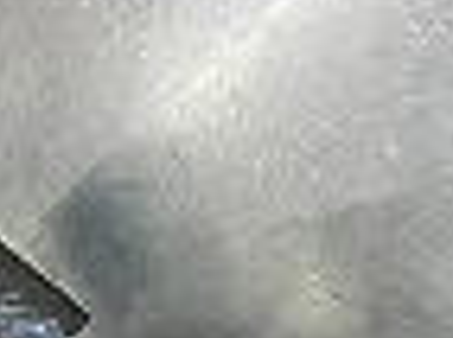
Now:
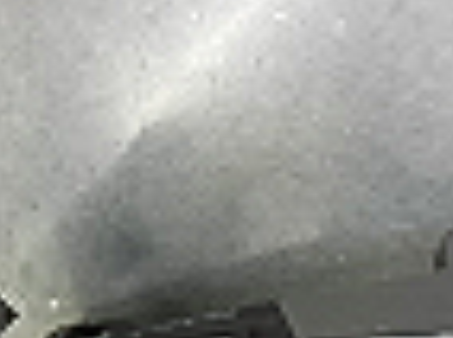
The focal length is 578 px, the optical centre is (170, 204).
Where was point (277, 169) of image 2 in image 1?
[315, 286]
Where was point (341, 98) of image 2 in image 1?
[391, 225]
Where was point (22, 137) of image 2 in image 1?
[46, 205]
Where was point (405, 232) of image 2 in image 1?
out of view
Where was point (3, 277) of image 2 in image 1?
out of view
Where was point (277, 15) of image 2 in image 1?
[325, 125]
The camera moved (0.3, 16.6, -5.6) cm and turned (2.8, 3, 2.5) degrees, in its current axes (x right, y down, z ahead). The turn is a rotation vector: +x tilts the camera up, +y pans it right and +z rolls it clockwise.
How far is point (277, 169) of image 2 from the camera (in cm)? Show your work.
In image 1: (315, 286)
Lens distortion: small
Without the rotation = (315, 286) rotated by (-2.8, -3, -2.5) degrees = (288, 308)
Shift in y = 308 - 169 = 139 px
Pixels from centre = 308 - 204 = 104 px
Depth = (focal length × move down - pixels from centre × move ahead) / shift = (578 × 16.6 - 104 × (-5.6)) / 139 = (9594.8 - (-582.4)) / 139 = 10177.2 / 139 = 73.2 cm
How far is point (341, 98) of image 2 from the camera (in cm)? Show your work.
In image 1: (391, 225)
Lens distortion: small
Without the rotation = (391, 225) rotated by (-2.8, -3, -2.5) degrees = (359, 244)
Shift in y = 244 - 98 = 146 px
Pixels from centre = 244 - 204 = 40 px
Depth = (focal length × move down - pixels from centre × move ahead) / shift = (578 × 16.6 - 40 × (-5.6)) / 146 = (9594.8 - (-224)) / 146 = 9818.8 / 146 = 67.3 cm
